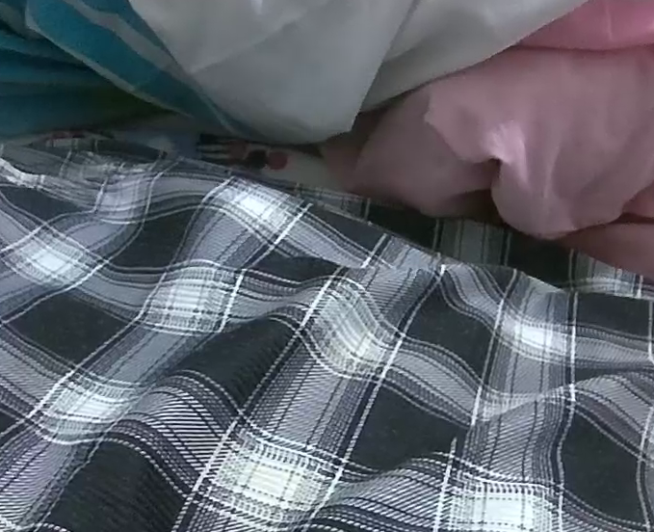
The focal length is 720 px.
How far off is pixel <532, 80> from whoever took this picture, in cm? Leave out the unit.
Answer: 26
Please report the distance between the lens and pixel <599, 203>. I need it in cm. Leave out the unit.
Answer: 29
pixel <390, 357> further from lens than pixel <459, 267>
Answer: No.
